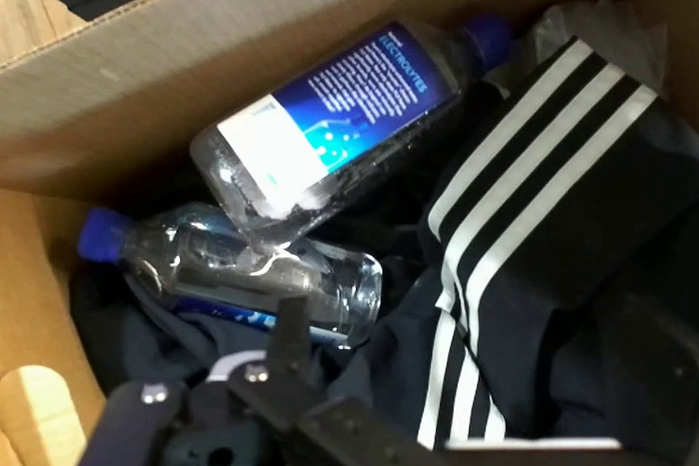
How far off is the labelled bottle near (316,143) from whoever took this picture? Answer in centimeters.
26.5 centimeters
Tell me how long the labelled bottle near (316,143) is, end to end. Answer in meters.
0.176 meters
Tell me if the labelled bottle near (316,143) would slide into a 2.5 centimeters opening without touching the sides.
no
